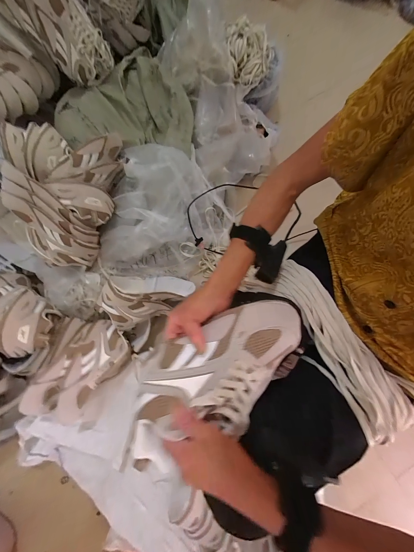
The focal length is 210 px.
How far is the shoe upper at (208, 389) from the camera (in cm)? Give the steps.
Endpoints: (132, 433), (302, 322)
Real span ≈ 26.2 cm
Apparent span = √((302 - 132)² + (433 - 322)²) = 203 px
Depth = focal length × real span / apparent span = 210 × 26.2 / 203 = 27.1 cm
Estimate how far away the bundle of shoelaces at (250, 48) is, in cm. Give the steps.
Endpoints: (244, 15), (258, 85)
Real span ≈ 21.2 cm
Apparent span = √((258 - 244)² + (85 - 15)²) = 71 px
Depth = focal length × real span / apparent span = 210 × 21.2 / 71 = 62.7 cm
